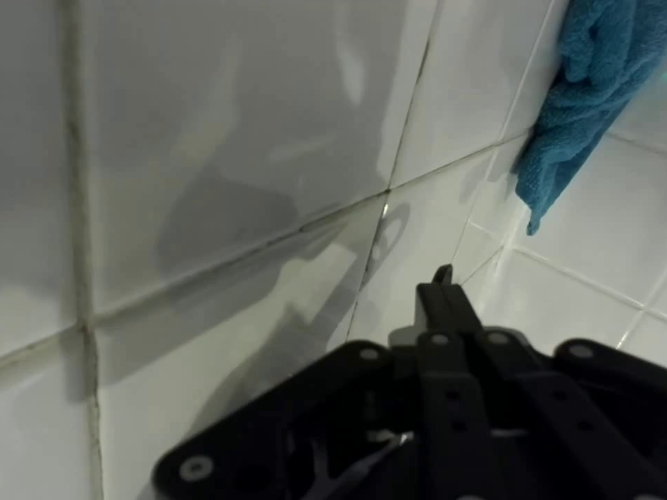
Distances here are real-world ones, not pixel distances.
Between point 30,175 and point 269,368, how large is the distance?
107 mm

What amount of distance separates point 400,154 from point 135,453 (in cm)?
12.0

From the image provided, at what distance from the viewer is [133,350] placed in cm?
11.0

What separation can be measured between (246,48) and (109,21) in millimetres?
28

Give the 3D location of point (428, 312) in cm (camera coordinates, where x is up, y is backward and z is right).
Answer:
(-1.8, -14.6, 2.7)

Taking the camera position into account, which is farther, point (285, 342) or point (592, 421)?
point (285, 342)

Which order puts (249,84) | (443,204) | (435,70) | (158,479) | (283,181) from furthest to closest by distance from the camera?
(443,204), (435,70), (283,181), (249,84), (158,479)

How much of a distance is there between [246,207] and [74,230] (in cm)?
4.1

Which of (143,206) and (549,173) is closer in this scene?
(143,206)

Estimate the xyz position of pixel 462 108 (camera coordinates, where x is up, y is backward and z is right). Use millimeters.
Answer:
(56, -201, 51)

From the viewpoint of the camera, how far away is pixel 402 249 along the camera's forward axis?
21.9 cm

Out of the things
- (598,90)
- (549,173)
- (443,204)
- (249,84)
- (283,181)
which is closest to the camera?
(249,84)

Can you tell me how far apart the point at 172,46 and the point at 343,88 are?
5.3 centimetres

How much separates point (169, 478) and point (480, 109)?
0.189 m

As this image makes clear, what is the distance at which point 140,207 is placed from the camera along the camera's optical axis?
0.308 ft

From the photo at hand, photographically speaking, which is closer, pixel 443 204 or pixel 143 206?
pixel 143 206

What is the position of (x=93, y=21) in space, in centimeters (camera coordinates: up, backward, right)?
(3.2, -7.2, -3.3)

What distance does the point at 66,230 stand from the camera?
8.4 cm

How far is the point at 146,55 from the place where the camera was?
81mm

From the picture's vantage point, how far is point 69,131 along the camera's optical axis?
0.076 meters

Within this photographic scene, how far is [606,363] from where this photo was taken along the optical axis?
11.2 centimetres

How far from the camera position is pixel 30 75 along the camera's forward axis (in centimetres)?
6.9

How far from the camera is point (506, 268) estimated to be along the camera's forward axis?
42.9 cm
